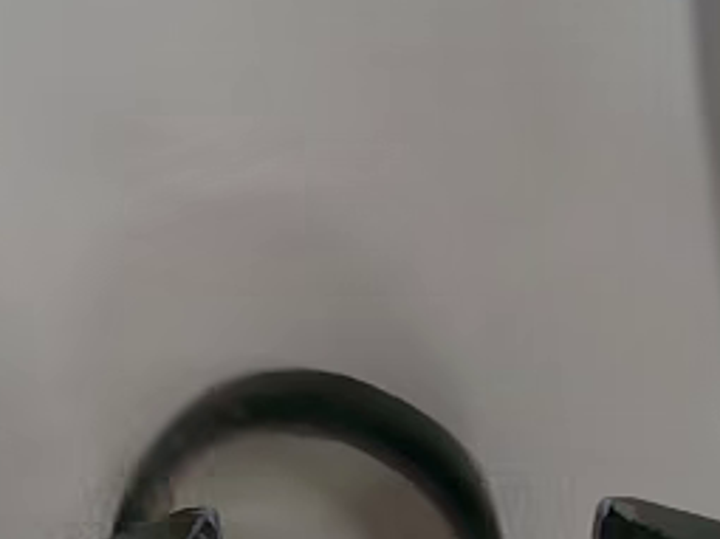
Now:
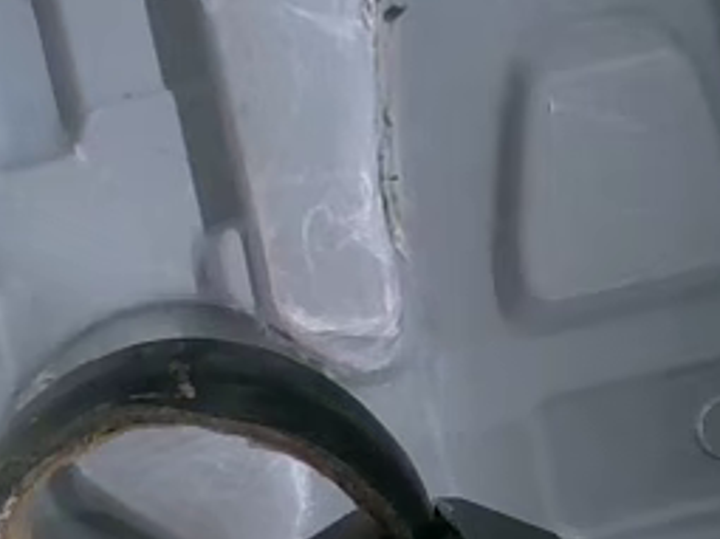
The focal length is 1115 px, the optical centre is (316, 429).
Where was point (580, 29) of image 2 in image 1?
out of view
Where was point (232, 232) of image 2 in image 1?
moved
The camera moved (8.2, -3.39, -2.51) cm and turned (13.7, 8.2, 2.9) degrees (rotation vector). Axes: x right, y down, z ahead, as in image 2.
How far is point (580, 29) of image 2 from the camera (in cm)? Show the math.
In image 1: out of view, so can't triangulate
Depth ≈ 11.6 cm
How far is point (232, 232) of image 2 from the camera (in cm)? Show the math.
In image 1: it moved, so can't triangulate
Depth ≈ 11.0 cm
